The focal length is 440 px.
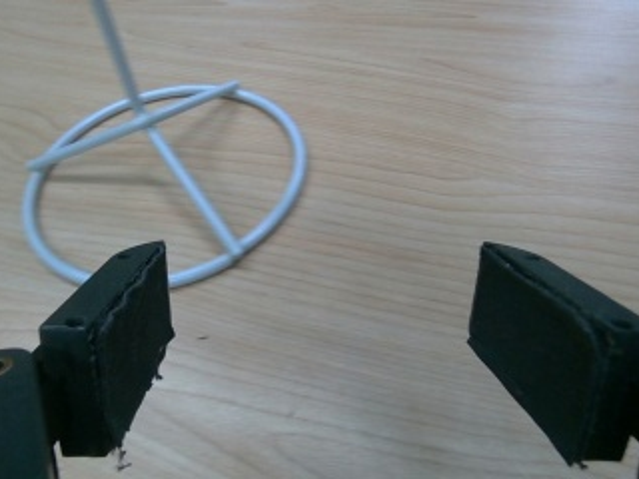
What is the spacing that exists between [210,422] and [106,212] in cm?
11.1

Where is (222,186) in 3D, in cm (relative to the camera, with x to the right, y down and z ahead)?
(-4.6, -2.5, 20.1)

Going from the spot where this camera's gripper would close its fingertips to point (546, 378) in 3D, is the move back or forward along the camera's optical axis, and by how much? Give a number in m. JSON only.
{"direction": "back", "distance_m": 0.035}

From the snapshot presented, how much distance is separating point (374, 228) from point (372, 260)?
0.016 meters

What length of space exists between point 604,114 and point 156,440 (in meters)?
0.244

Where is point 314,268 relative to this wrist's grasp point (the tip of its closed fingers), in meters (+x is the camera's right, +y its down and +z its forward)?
(-0.001, 0.005, 0.059)

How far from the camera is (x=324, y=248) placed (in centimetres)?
17.7

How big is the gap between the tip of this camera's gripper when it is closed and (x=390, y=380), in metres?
0.056

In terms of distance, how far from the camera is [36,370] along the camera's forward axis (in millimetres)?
59

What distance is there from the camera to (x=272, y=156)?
0.696 feet

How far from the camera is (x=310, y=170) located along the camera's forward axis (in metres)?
0.205

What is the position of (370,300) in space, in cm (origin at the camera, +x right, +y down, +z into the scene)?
(1.8, 2.2, 16.3)

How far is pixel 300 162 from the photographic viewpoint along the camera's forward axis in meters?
0.202

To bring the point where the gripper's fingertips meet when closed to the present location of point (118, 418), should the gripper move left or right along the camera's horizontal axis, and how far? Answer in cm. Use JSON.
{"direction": "left", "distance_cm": 3.2}

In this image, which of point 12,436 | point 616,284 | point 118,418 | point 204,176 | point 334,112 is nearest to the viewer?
point 12,436

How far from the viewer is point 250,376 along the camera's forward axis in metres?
0.146

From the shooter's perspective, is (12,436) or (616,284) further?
(616,284)

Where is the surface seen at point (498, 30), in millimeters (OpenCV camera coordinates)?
(109, -129, 276)

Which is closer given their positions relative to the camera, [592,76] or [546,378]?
[546,378]

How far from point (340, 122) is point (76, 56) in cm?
19.4

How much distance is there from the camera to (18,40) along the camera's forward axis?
0.299m

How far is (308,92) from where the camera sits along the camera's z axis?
0.244 metres

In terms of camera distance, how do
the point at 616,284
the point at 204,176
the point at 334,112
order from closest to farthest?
the point at 616,284 → the point at 204,176 → the point at 334,112

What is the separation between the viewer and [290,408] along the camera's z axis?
0.457 ft

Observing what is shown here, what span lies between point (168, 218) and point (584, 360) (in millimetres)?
164

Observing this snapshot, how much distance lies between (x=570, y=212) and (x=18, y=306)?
22.7 cm

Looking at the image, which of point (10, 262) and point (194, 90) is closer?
point (10, 262)
